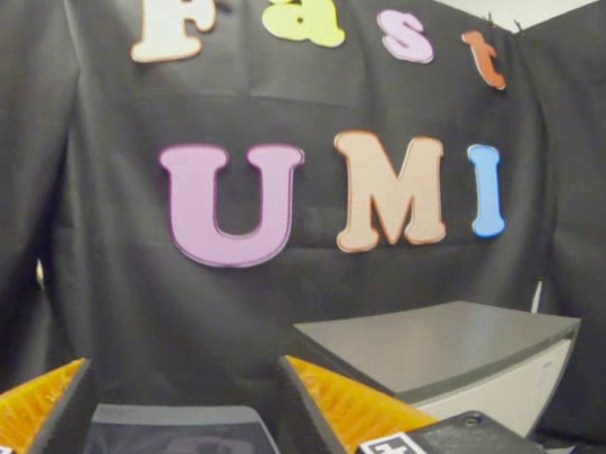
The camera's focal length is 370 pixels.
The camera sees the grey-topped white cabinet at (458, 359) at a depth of 36.9 centimeters.
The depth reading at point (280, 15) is 80.3 centimeters.
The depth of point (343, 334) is 51.1 centimeters.
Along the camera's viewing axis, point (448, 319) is 56.1 centimeters out.
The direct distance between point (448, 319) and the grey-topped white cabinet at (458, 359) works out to 20.2 centimeters.
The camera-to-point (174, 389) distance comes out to 70.9 centimeters.
